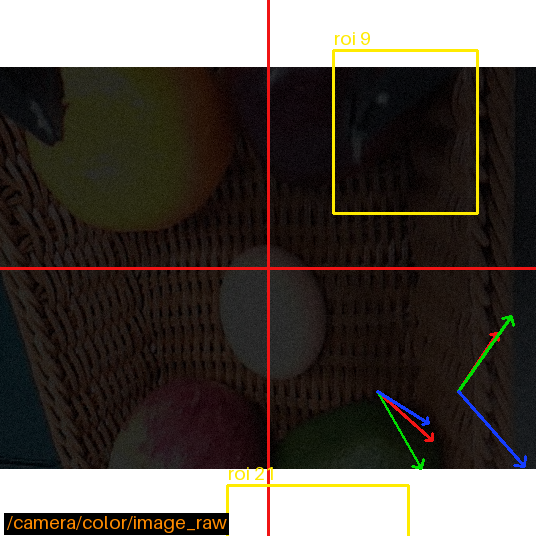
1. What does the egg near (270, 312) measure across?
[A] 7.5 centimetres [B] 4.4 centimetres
B
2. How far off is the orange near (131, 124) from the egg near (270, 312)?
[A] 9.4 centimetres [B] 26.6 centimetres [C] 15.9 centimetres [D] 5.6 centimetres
A
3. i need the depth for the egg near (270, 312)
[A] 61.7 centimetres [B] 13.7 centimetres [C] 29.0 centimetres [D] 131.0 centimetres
C
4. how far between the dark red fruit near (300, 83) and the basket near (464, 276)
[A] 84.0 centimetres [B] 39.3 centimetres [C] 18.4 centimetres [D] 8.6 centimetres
D
